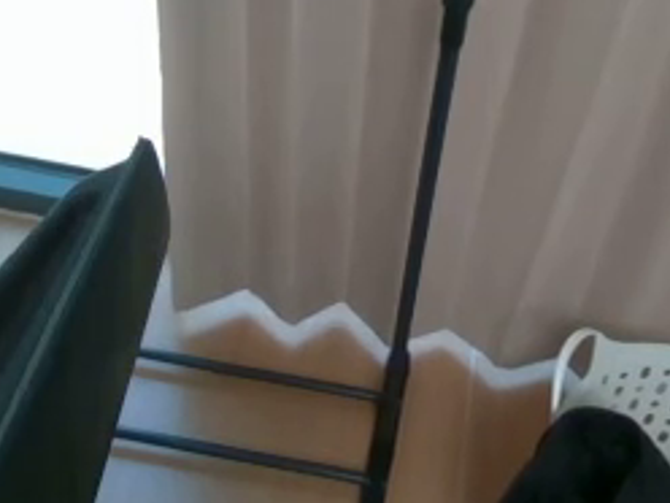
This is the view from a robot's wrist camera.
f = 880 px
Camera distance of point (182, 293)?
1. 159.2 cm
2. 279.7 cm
1
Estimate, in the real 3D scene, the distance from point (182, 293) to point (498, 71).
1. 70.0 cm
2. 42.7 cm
1
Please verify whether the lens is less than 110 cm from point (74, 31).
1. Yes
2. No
2
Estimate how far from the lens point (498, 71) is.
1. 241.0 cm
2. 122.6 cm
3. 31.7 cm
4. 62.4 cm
2
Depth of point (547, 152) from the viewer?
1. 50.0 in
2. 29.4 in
1
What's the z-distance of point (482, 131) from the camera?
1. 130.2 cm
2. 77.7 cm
1
